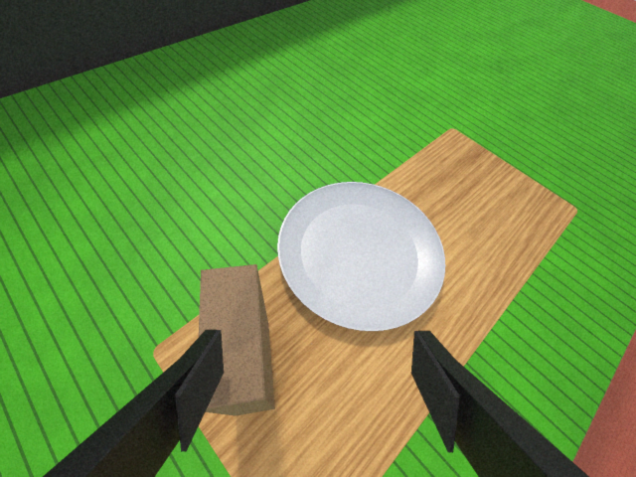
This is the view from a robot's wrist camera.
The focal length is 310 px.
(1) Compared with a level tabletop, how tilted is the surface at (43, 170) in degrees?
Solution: 0
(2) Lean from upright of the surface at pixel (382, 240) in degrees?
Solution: 90
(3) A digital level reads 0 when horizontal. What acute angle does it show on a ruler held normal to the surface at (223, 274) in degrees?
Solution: 90
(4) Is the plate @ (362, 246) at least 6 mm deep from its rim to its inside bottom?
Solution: yep
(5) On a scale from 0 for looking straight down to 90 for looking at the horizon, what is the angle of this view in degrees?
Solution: 31
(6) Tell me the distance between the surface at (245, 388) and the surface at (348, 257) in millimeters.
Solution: 202
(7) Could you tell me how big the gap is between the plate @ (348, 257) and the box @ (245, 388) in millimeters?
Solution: 34
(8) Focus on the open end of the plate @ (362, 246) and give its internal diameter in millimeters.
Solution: 176
